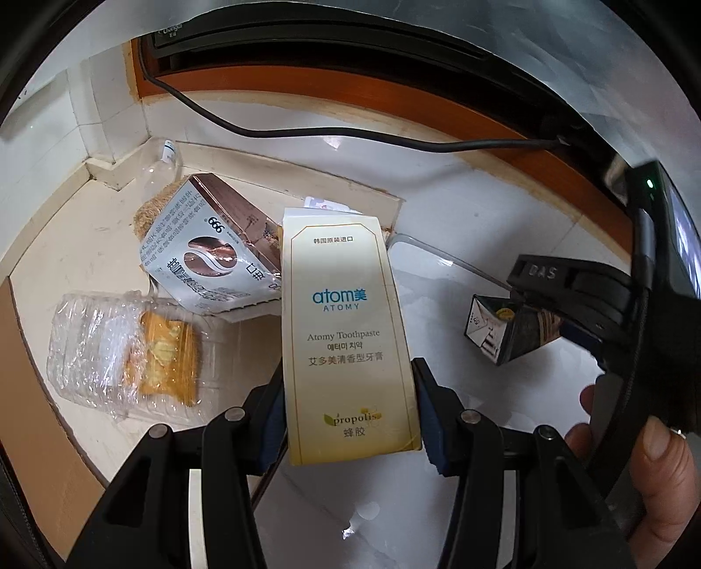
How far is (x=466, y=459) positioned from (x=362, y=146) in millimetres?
225

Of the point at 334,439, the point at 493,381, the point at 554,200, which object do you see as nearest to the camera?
the point at 334,439

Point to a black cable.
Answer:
[306, 133]

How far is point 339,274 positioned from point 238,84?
0.226 m

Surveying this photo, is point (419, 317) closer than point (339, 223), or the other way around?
point (339, 223)

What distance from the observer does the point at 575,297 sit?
0.084 metres

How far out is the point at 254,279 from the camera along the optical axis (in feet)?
0.684

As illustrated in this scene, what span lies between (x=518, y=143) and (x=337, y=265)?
144 millimetres

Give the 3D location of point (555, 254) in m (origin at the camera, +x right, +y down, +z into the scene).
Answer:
(0.186, -0.039, 0.190)

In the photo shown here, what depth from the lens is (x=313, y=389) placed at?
0.096 metres

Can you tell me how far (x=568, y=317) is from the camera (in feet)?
0.303

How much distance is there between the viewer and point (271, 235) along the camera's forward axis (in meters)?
0.217

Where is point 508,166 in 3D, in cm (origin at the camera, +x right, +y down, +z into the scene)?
(11.9, -9.8, 15.9)

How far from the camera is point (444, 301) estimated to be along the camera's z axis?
0.755 feet

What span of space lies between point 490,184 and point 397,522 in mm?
258

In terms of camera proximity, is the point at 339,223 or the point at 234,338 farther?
the point at 234,338

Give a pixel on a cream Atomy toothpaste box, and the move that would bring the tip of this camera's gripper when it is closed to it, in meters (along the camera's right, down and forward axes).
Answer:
(346,307), offset (-0.001, -0.031, -0.020)

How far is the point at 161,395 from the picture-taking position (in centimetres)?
15.4

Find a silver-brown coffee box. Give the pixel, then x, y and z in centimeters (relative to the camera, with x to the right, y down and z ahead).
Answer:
(206, 258), at (-11.4, -3.1, 19.3)

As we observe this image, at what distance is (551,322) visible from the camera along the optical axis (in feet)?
0.520
